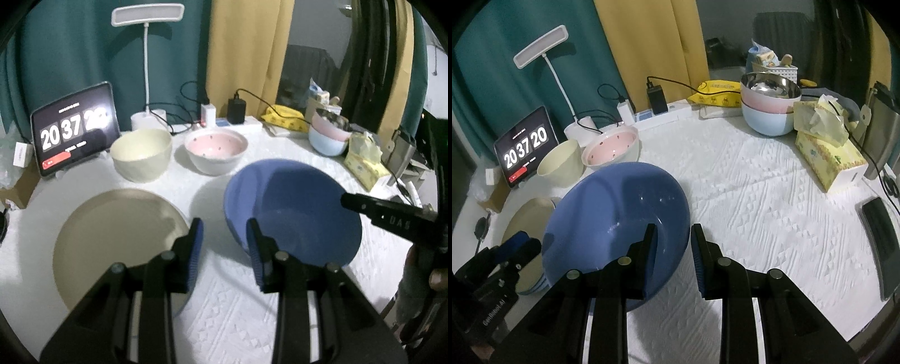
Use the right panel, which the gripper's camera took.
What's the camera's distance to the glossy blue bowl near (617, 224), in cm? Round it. Its depth is about 21 centimeters.
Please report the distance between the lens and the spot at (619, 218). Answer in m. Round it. The camera is 0.21 meters from the spot at (619, 218).
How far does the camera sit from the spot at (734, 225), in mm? Depth: 201 millimeters.
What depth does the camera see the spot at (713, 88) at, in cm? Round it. Estimated at 36 centimeters.
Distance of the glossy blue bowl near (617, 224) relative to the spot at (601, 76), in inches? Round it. The distance is about 16 inches.
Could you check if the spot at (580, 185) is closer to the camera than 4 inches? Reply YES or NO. NO
